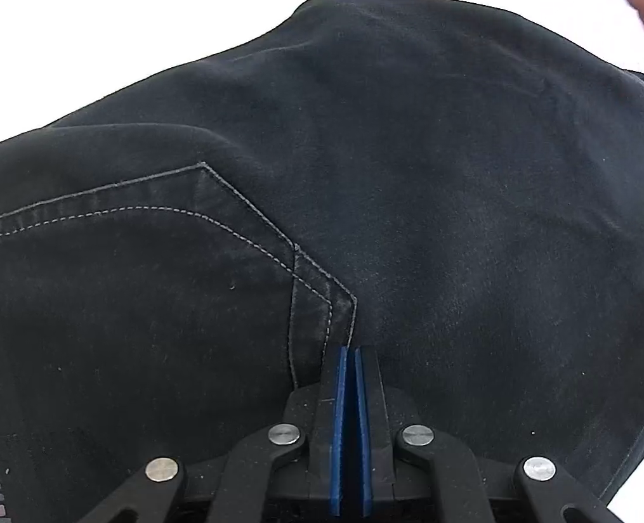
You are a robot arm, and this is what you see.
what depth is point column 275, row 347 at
Estimated at 4.7 inches.
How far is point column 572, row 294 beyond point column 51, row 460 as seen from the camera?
Looks like 1.1 inches.
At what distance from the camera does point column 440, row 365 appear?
It's roughly 4.8 inches from the lens.
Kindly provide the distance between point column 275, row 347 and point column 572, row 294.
Estimated: 4.5 inches.
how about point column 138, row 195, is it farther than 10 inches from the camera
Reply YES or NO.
NO
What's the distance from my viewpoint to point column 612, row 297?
The depth is 5.3 inches.
